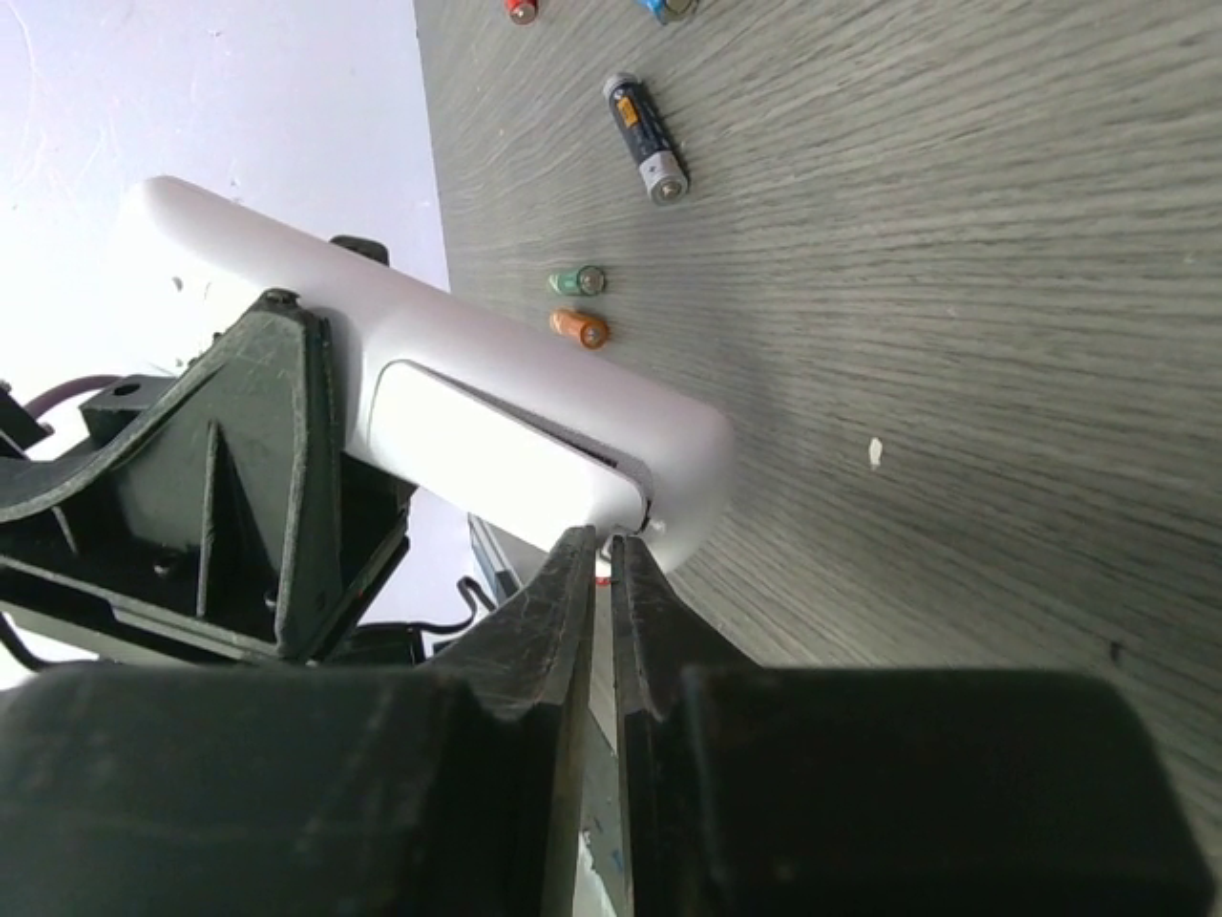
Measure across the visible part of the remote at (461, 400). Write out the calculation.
Physical size ~ 13.6 cm
Edges: (121, 241), (710, 517)
Size in the image = sqrt((710 - 121)**2 + (517 - 241)**2) = 650 px
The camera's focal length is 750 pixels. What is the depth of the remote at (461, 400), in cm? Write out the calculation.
Distance = focal length * physical size / size in the image = 750 * 13.6 / 650 = 15.7 cm
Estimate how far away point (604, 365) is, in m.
0.155
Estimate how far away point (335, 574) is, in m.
0.176
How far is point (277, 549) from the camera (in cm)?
17.2
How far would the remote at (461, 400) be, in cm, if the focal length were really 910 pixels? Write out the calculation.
Distance = focal length * physical size / size in the image = 910 * 13.6 / 650 = 19.0 cm
